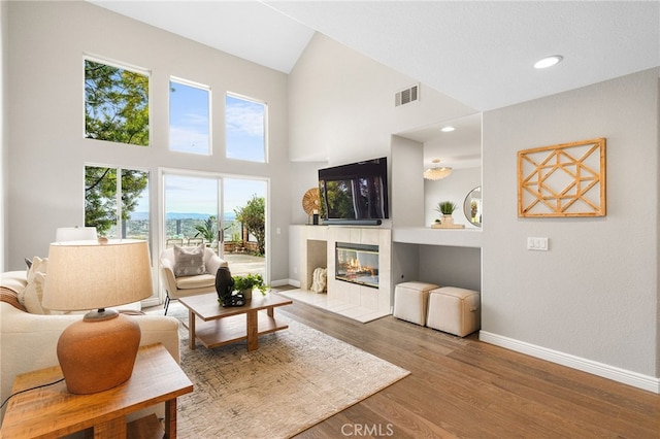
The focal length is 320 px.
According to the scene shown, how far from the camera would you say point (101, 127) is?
4.57 m

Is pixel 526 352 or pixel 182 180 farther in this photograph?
pixel 182 180

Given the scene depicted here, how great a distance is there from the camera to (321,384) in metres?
2.51

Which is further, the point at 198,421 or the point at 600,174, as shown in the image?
the point at 600,174

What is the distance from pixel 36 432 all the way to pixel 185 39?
18.7 ft

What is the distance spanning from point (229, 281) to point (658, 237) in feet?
12.0

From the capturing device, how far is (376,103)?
181 inches

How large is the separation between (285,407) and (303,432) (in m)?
0.28

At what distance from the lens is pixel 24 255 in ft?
12.8

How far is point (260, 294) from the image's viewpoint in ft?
12.5

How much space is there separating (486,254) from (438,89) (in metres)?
1.79

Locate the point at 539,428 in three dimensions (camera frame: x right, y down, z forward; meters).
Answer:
(1.32, 1.32, 1.98)

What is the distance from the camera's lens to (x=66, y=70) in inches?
167

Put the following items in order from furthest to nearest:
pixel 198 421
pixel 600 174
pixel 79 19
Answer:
1. pixel 79 19
2. pixel 600 174
3. pixel 198 421

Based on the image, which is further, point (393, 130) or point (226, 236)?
point (226, 236)

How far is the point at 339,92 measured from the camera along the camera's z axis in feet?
17.1

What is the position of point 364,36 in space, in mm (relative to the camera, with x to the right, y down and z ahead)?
(215, -1141, 1964)

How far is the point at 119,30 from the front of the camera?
4625 mm

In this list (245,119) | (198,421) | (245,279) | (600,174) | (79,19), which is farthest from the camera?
(245,119)

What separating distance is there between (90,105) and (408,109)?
4510 mm

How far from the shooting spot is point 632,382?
248 centimetres

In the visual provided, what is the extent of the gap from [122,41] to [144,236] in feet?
9.52

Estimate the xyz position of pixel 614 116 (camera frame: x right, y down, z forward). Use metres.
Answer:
(2.32, -0.84, 2.57)
